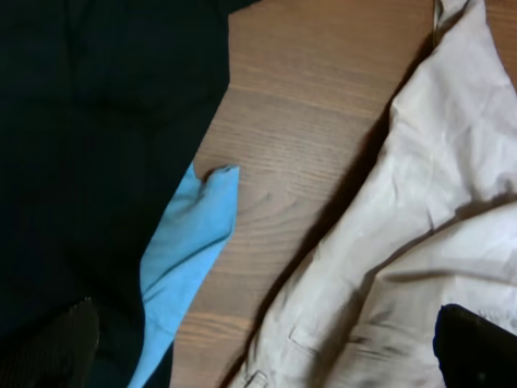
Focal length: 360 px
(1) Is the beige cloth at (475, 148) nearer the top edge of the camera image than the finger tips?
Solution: yes
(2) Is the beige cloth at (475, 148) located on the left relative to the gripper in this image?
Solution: no
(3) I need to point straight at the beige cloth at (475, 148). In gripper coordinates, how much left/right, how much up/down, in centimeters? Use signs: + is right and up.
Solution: (20.7, -4.4)
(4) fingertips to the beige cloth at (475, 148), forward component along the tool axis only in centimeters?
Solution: 26.8
